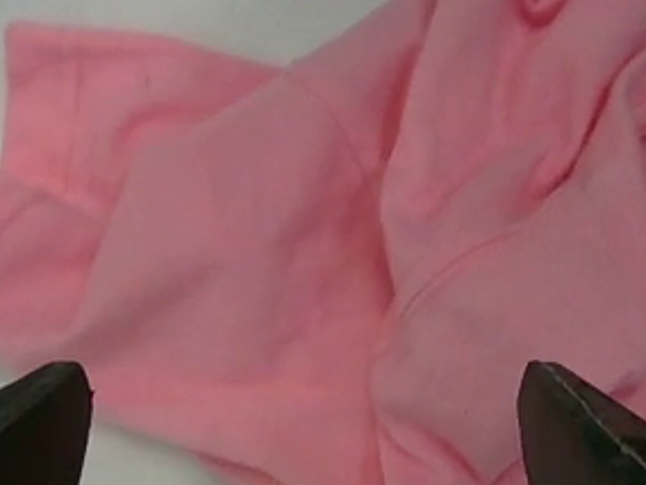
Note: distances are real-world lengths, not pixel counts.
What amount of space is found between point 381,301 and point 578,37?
88 mm

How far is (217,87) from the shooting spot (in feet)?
0.877

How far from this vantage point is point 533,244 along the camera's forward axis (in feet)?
0.646

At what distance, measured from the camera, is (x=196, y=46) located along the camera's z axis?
0.273m

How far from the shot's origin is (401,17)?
248mm

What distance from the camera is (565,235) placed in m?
0.196

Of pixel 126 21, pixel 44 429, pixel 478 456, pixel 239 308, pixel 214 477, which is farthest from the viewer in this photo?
pixel 126 21

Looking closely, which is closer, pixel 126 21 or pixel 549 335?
pixel 549 335

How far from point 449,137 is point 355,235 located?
0.036 metres

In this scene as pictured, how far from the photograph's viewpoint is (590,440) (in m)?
0.108

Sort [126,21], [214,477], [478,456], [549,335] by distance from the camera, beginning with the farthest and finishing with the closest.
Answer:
[126,21]
[214,477]
[478,456]
[549,335]

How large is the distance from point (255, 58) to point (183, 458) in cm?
12.3

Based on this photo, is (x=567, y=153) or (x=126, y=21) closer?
(x=567, y=153)

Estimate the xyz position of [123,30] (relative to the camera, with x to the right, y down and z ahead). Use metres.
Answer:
(-0.063, -0.066, 0.284)

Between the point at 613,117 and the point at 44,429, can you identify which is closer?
the point at 44,429

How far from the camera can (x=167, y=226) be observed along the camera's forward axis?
0.232 meters

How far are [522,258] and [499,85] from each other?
0.226ft

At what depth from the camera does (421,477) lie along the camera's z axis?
0.222m

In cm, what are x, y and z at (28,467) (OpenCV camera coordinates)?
(-4.1, 3.1, 12.1)

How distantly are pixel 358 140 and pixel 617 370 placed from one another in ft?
0.296

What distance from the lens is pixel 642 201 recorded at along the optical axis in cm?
19.9

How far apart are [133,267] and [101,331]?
0.020m

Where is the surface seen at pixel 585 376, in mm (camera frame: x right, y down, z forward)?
(56, 29, 188)
